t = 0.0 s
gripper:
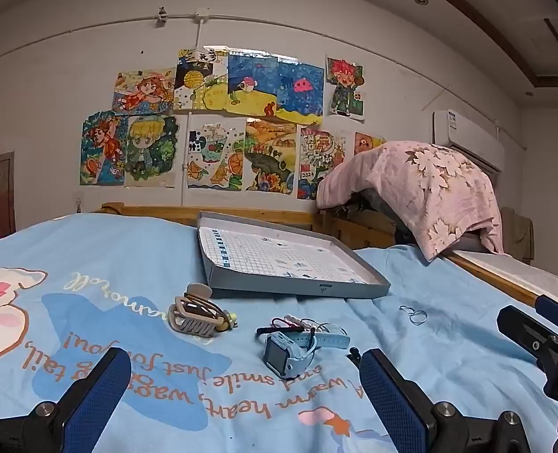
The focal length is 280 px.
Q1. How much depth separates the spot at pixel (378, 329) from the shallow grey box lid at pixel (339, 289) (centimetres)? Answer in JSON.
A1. {"result_cm": 7.9}

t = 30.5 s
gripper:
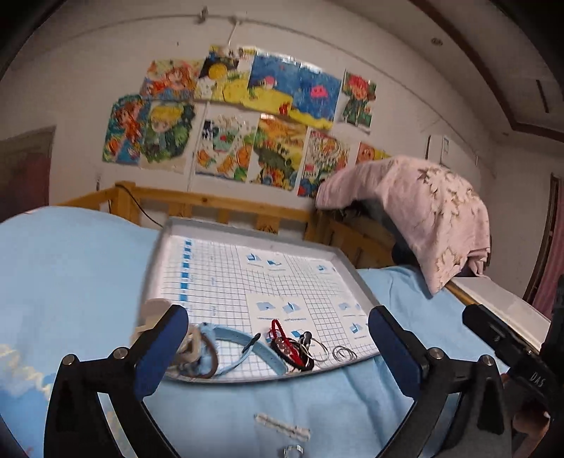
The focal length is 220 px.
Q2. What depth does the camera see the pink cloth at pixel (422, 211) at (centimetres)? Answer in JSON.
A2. {"result_cm": 49.6}

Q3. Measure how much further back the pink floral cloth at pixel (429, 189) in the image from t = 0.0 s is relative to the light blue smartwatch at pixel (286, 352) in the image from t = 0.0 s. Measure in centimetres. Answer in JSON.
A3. {"result_cm": 44.6}

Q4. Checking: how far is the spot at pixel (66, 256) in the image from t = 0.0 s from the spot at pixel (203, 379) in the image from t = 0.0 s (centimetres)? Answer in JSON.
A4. {"result_cm": 26.4}

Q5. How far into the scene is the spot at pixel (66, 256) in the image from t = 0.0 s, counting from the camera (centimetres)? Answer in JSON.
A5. {"result_cm": 30.2}

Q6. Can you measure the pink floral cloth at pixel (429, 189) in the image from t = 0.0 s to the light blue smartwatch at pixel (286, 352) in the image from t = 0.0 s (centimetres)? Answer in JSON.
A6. {"result_cm": 66.0}

